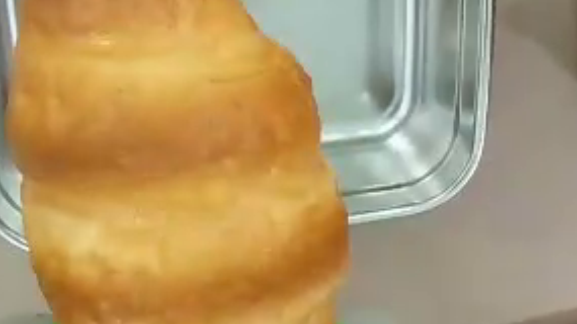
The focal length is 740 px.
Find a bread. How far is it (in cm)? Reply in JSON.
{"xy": [187, 219], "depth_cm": 9.2}
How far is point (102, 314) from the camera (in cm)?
9.2
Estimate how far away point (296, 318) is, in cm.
9.8
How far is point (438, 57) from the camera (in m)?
0.28
